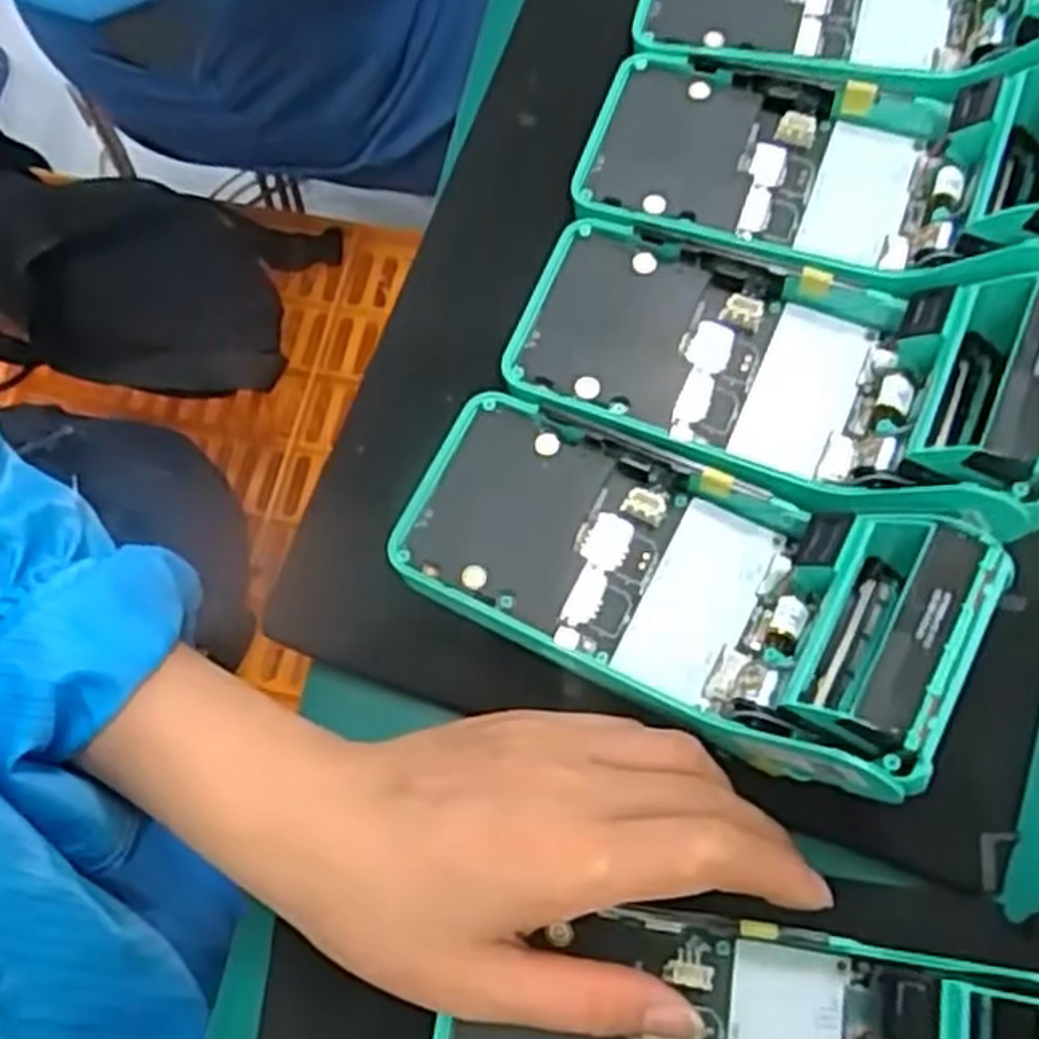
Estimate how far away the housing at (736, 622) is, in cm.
30.8
